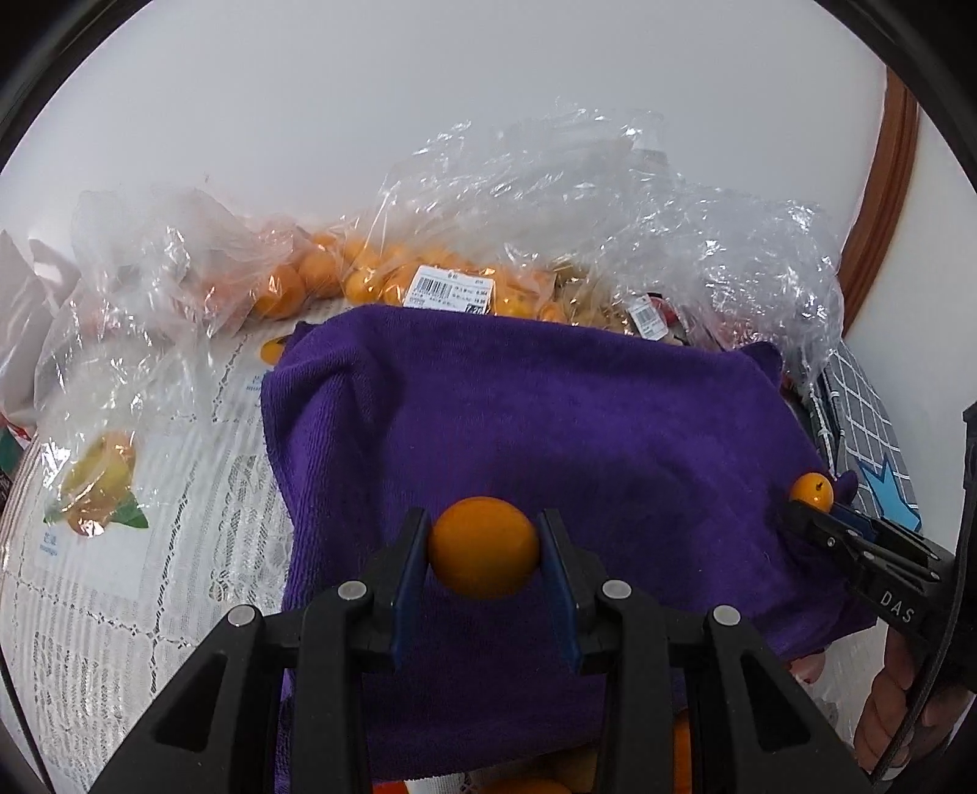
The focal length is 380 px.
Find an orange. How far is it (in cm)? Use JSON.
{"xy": [483, 547], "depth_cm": 10.2}
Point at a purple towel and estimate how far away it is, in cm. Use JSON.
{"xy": [670, 456], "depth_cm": 21.1}
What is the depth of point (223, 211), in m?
0.184
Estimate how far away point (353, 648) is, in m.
0.061
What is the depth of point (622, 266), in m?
0.276
